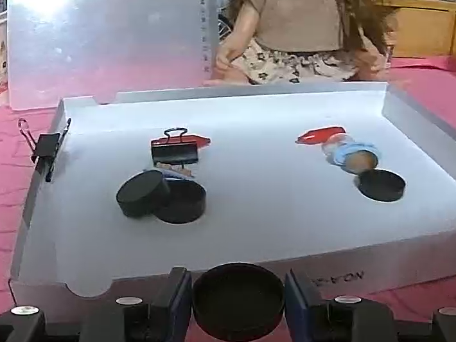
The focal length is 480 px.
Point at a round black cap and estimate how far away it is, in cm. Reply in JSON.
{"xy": [377, 184], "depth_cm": 32.6}
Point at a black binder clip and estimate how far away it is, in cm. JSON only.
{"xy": [45, 149], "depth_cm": 30.0}
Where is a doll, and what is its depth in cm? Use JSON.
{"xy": [306, 15], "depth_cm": 49.2}
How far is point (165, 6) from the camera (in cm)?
48.1
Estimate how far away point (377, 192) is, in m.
0.320
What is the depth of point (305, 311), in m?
0.105
